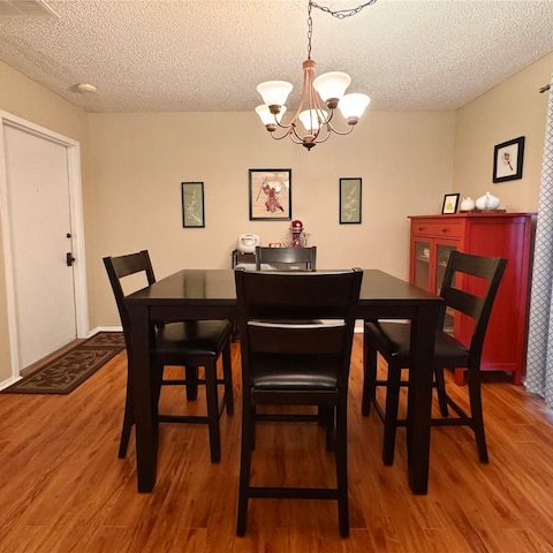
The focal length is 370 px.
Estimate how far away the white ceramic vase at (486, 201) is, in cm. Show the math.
Edges: (475, 201), (500, 201)
Real size ≈ 18.5 cm
Size in pixels = 500 − 475 = 25 px
Distance = focal length × real size ÷ size in pixels = 370 × 18.5 ÷ 25 = 273.8 cm
